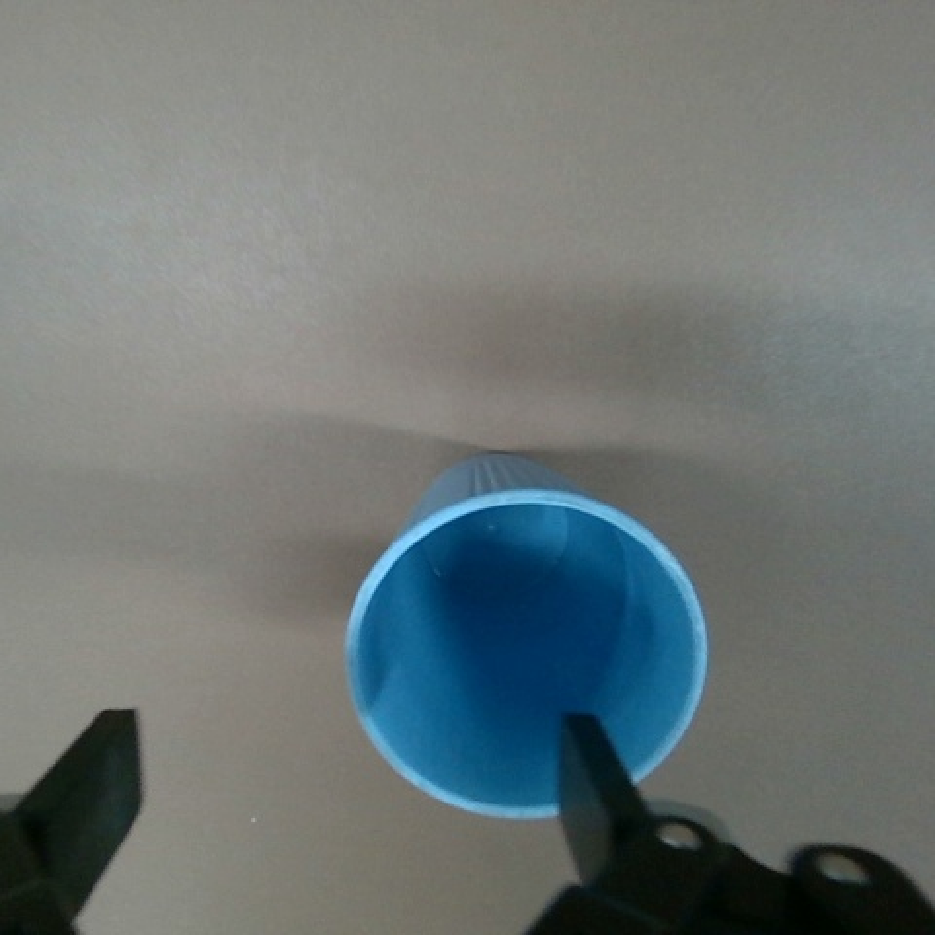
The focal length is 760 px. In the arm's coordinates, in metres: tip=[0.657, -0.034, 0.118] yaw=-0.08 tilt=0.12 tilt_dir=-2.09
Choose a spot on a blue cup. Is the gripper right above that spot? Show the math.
Blue cup: at (521, 604)
Spot straight below the gripper: (382, 587)
Gap right in the picture ≈ 0.048 m
Gap up in the picture ≈ -0.003 m
Picture right, in the arm's axes = (cos(yaw), sin(yaw)) = (cos(-0.08), sin(-0.08)) = (0.997, -0.080)
Picture up, in the arm's axes = (-sin(yaw), cos(yaw)) = (0.080, 0.997)
Move = gap right · picture right + gap up · picture up = 0.048 · (0.997, -0.080) + (-0.003) · (0.080, 0.997) = (0.048, -0.007) m
Target = tip + move = (0.657, -0.034) + (0.048, -0.007) = (0.705, -0.041) m
Distance to move = √(0.048² + (-0.007)²) = 0.049 m
Lined up (within 0.02 m)? 0.049 ≥ 0.02, so no
